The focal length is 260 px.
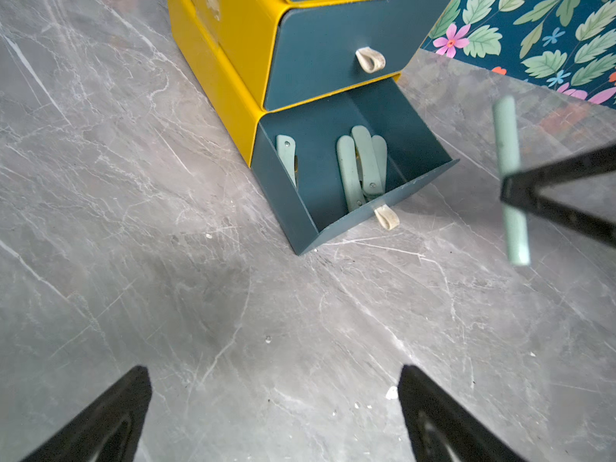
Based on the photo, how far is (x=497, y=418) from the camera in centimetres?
26.1

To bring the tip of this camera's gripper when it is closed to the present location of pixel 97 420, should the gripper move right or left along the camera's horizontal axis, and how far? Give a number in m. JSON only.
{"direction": "left", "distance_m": 0.045}

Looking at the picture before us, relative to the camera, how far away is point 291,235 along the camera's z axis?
0.250 meters

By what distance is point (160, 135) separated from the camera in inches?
10.27

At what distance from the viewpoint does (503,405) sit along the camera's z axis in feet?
0.881

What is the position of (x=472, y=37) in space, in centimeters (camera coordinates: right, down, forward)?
(30.2, -33.7, 52.2)

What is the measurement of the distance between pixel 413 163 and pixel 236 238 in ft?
0.759

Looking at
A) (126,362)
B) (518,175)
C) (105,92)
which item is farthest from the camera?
(105,92)

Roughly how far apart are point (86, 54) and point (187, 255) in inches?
10.28

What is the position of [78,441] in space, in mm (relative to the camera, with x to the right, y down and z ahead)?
(-55, 48, 56)

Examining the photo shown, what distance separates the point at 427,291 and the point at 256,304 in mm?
185

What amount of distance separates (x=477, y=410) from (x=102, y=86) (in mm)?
490

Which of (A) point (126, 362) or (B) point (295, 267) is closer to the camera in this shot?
(A) point (126, 362)

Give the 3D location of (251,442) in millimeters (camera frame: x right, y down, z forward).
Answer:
(-43, 148, 188)

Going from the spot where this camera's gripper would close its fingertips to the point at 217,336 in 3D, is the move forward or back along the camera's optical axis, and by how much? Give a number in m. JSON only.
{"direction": "forward", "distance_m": 0.113}

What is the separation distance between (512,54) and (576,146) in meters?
0.201

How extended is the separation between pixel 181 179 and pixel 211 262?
89 millimetres

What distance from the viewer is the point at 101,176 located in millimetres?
225

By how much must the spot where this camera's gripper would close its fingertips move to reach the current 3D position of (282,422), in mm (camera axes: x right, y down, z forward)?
(-10, 89, 105)

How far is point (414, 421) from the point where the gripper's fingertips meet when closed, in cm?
4.7

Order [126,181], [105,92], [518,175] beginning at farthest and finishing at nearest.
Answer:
[105,92] → [126,181] → [518,175]

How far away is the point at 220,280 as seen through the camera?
225mm

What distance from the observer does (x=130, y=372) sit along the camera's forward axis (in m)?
0.080

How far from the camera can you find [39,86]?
0.238m

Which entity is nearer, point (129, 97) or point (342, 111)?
point (129, 97)

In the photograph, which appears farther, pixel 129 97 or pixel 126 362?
pixel 129 97

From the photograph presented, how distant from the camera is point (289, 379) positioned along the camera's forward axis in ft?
0.699
